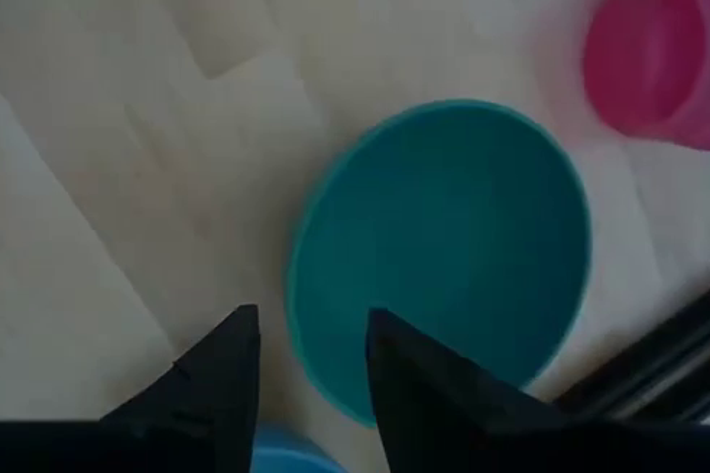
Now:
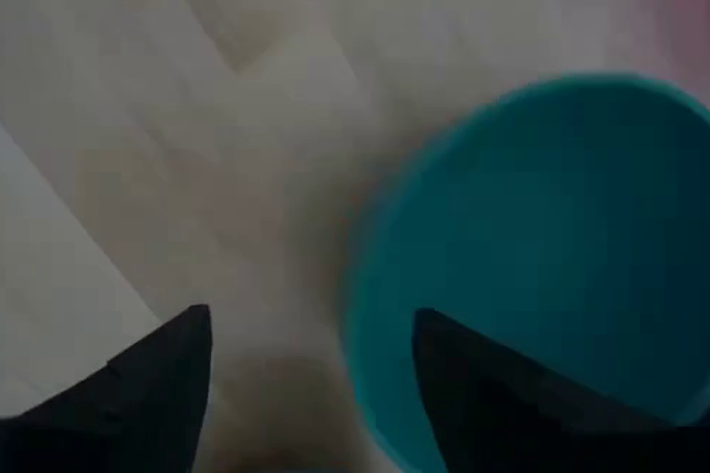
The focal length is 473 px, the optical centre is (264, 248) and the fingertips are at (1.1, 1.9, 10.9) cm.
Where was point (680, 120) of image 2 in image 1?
[533, 144]
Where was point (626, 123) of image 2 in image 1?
[499, 142]
